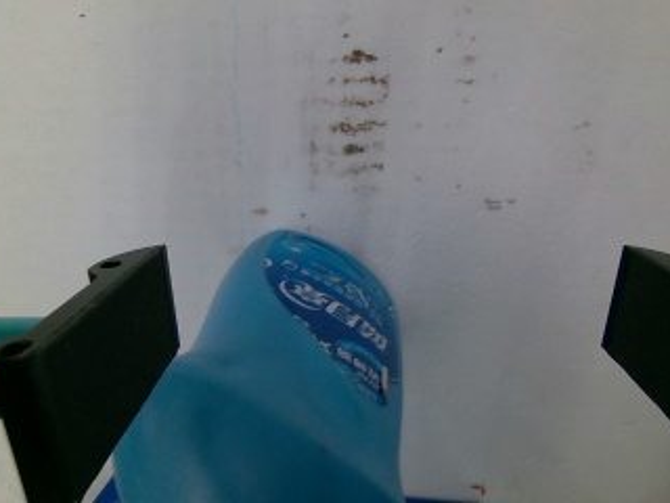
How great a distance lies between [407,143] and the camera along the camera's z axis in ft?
0.777

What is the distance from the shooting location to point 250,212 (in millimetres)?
252

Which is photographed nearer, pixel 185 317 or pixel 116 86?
pixel 116 86

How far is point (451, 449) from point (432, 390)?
0.147ft

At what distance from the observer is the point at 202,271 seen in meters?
0.263

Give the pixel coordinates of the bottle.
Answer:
(281, 399)

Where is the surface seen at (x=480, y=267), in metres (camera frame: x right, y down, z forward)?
(0.082, 0.009, 0.252)

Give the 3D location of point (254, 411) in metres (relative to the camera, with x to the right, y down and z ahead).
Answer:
(-0.016, 0.031, 0.089)

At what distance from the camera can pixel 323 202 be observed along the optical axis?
248mm

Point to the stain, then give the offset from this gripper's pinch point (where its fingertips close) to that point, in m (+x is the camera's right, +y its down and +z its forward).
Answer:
[354,112], offset (-0.003, -0.079, 0.121)

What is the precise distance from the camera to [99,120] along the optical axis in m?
0.244

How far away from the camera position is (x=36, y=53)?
23.7cm

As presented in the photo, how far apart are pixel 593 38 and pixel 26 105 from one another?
0.960ft

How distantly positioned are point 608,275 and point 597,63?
0.113 m

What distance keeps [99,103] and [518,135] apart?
21.9 centimetres

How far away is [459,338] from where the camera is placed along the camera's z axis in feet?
0.869

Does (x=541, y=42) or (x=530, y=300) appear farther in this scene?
(x=530, y=300)

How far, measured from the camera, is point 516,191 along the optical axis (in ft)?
0.787

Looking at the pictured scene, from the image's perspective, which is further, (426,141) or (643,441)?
(643,441)
